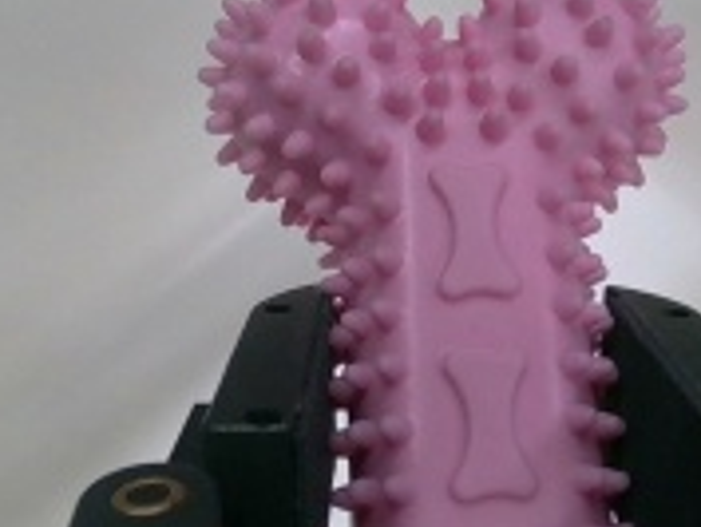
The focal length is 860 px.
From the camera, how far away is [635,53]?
0.11 m

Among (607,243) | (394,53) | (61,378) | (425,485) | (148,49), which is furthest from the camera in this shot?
(607,243)

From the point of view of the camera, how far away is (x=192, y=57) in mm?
206

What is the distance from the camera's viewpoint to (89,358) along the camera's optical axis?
0.767ft

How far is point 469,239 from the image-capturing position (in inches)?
3.75

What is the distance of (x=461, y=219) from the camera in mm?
96

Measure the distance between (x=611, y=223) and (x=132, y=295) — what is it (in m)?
0.14

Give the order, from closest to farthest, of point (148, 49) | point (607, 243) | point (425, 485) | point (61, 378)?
point (425, 485) < point (148, 49) < point (61, 378) < point (607, 243)

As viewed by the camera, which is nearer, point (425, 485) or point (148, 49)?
point (425, 485)

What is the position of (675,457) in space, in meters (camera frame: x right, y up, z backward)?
(0.030, -0.018, -0.076)

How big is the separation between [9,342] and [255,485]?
166mm

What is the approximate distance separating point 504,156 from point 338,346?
0.03 m

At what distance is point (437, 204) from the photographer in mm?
99

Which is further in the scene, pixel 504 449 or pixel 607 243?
pixel 607 243

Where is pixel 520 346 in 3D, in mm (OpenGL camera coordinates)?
(18, -9, -90)

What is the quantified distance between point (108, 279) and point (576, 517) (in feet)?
0.57

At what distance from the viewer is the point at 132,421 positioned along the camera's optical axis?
0.749ft

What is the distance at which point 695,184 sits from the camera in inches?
9.97

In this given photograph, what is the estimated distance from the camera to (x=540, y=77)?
10.8 centimetres

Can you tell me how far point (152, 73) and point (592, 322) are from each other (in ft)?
0.45

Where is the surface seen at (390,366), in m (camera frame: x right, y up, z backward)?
(0.004, -0.011, -0.088)

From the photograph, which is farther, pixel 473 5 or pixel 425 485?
pixel 473 5
